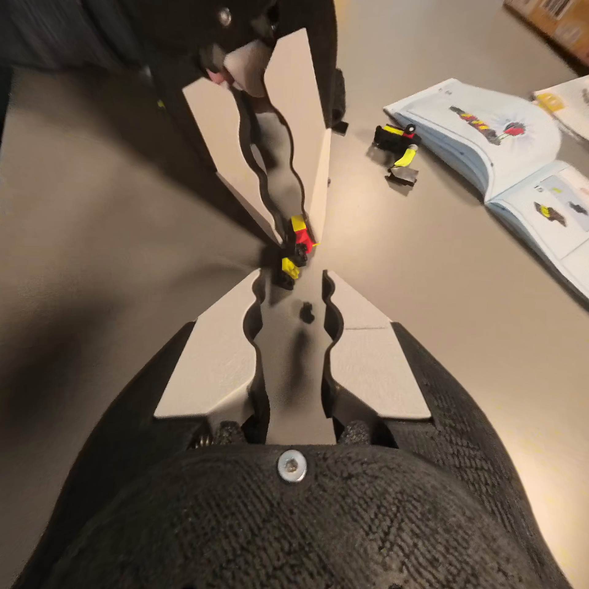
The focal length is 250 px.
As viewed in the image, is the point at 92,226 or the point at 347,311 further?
the point at 92,226

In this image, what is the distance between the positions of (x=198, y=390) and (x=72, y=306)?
5.48 inches

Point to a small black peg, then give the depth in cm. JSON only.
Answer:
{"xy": [306, 312], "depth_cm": 16.4}

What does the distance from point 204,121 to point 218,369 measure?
0.132 m

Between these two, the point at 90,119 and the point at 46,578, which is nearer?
the point at 46,578

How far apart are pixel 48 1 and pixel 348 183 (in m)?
0.244

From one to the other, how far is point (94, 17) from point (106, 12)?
12 millimetres

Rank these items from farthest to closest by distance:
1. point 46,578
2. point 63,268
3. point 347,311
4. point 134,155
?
point 134,155
point 63,268
point 347,311
point 46,578

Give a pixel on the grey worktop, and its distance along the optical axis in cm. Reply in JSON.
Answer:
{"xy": [446, 302], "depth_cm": 17.4}

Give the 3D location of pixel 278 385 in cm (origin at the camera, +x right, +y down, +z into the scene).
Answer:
(-0.9, 5.4, 14.7)

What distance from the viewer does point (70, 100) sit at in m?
0.211

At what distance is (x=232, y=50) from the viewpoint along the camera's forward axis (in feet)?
0.421

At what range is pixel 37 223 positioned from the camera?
0.556 ft

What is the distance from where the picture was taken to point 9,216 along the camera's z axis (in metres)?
0.170

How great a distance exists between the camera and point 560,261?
188 mm

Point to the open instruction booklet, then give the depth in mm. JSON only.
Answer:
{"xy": [510, 150], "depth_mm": 201}

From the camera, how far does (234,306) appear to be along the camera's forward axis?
10.3 centimetres

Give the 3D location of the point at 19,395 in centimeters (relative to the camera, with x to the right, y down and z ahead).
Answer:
(-14.9, 5.5, 13.4)

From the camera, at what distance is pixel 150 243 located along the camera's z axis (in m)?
0.172

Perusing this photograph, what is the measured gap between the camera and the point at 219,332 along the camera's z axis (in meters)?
0.090
